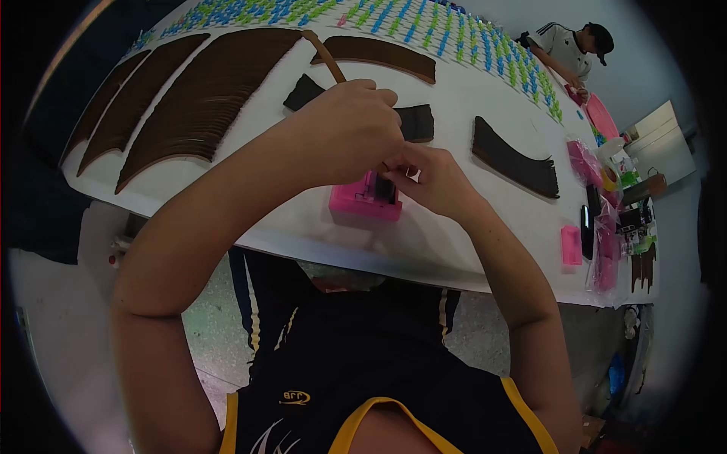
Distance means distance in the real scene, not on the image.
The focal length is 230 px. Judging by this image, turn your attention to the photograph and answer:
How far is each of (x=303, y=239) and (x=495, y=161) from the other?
0.423 meters

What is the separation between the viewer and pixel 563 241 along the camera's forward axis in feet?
1.399

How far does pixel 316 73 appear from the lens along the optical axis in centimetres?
40.7

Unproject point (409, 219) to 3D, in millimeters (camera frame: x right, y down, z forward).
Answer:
(77, -17, 380)

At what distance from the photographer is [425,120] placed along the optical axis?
0.425 meters

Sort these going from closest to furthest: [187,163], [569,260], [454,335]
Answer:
[187,163] < [569,260] < [454,335]

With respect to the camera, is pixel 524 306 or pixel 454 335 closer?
pixel 524 306

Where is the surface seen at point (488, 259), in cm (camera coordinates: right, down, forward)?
(18.0, 4.3, 29.4)

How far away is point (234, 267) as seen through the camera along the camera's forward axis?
0.462 m

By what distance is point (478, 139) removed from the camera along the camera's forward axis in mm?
438

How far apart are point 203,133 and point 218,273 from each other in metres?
0.808

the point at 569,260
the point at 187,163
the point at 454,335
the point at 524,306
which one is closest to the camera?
the point at 524,306

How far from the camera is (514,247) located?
272 millimetres

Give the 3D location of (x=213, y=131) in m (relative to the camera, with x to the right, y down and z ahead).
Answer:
(-0.283, -0.187, 0.345)

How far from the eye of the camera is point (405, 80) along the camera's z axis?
450 mm

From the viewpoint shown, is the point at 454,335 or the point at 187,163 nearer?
the point at 187,163

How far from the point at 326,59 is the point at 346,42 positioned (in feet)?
1.285

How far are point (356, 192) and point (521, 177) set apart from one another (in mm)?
397

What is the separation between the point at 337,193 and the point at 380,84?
0.284 metres

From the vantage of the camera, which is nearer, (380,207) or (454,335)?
(380,207)

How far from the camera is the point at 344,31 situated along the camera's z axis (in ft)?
1.546

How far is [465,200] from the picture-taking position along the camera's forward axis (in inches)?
10.71

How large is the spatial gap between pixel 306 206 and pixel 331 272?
0.768 meters
